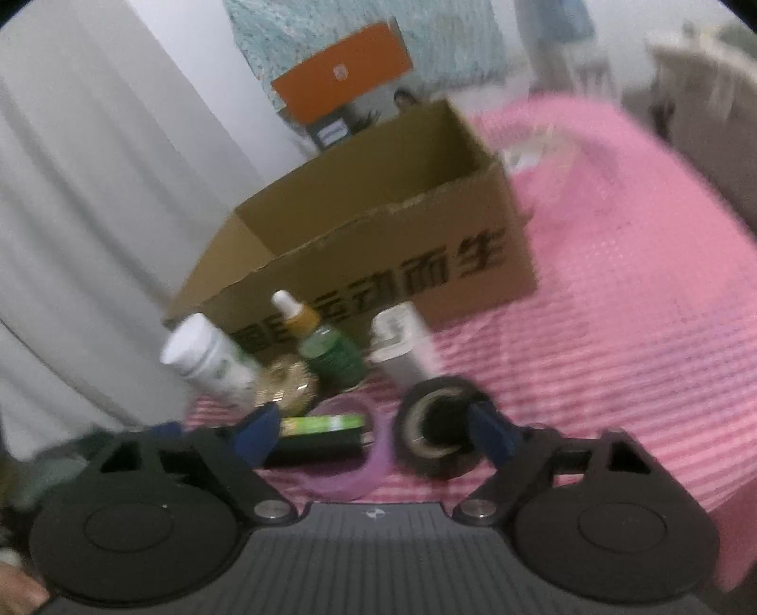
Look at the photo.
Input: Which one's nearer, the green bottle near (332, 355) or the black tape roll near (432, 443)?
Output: The black tape roll
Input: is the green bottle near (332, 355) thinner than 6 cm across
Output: Yes
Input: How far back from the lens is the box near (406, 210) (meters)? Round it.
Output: ~0.20 m
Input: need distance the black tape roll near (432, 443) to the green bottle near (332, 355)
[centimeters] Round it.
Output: ~10 cm
